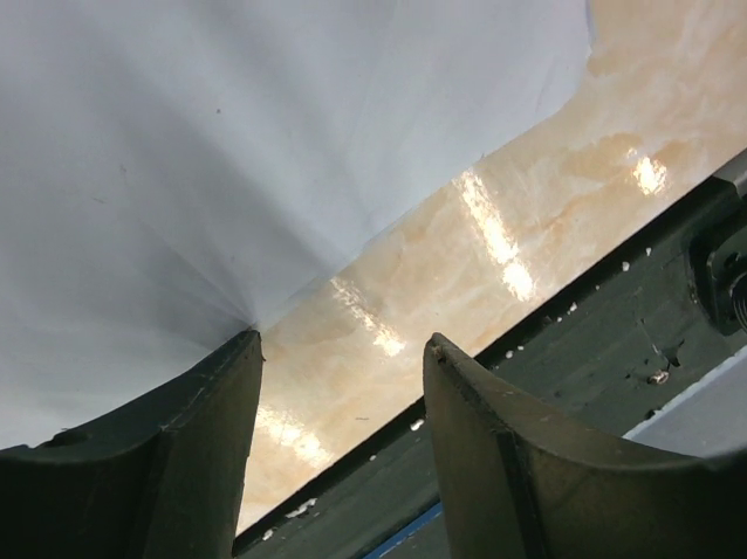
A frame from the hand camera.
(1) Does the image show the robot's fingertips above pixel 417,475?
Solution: Yes.
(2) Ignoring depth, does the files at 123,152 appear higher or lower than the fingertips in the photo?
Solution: The files at 123,152 is higher in the photo.
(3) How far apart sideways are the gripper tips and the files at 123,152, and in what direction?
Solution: Estimate: 0.046 m to the left.
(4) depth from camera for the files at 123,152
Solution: That's 0.109 m.
